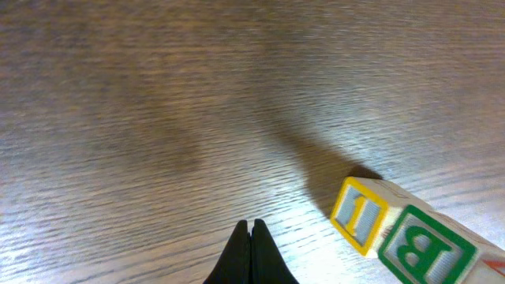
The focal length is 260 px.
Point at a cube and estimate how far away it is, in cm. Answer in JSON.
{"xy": [372, 200], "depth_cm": 12.3}
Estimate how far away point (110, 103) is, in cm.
9.1
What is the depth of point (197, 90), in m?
0.099
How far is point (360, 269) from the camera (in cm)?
17.4
